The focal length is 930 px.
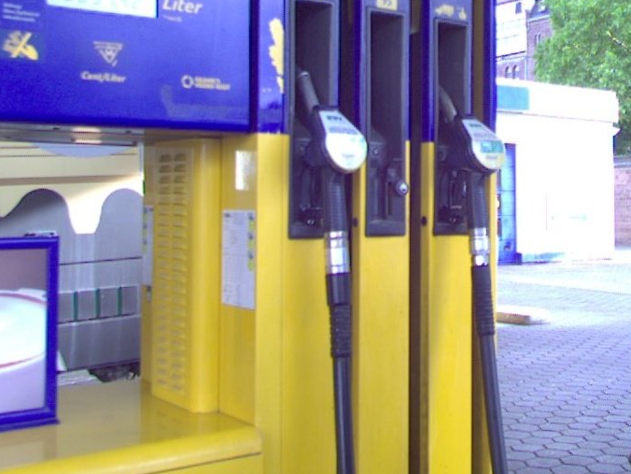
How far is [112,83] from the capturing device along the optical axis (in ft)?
4.28

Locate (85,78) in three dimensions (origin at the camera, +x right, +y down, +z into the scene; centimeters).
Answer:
(-35, -24, 149)

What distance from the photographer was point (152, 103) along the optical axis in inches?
53.1

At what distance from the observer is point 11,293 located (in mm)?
5262

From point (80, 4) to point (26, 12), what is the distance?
72 millimetres

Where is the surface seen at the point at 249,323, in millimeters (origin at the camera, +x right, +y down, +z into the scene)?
(-729, 957, 11206)

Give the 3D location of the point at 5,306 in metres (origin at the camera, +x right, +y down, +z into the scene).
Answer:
(-1.63, 0.34, 5.26)

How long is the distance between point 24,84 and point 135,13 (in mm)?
195

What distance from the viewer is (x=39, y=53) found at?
1.25 metres

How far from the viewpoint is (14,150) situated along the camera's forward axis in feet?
17.0

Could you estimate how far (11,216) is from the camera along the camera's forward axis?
5.27 metres

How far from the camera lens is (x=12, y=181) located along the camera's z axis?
5.06m

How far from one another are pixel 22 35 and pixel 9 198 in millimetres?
3831

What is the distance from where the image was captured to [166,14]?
1.35 m

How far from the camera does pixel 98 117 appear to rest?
4.93 ft

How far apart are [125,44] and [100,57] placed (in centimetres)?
4
